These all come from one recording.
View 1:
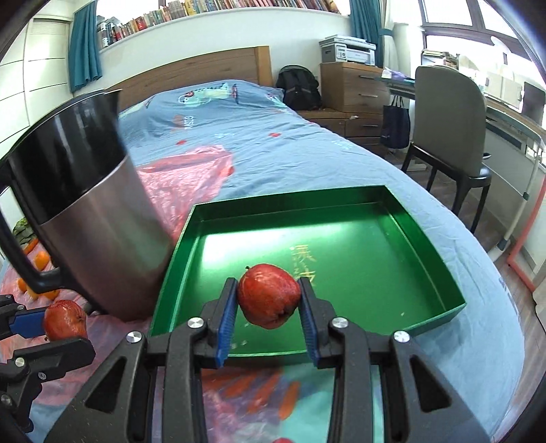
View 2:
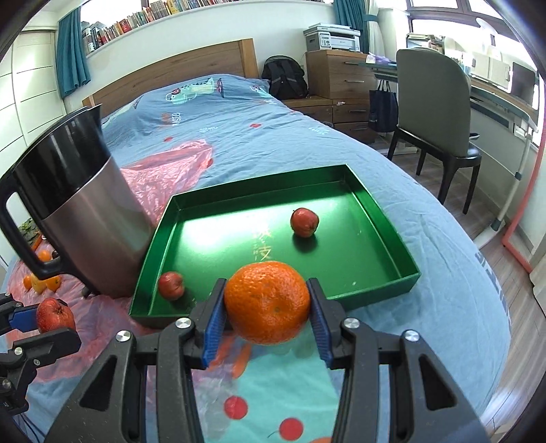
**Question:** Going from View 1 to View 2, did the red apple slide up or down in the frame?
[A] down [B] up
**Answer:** B

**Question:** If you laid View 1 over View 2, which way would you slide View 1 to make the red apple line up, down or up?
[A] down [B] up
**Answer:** B

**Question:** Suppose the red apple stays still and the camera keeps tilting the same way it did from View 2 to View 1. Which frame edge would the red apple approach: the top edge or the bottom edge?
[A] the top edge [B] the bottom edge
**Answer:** B

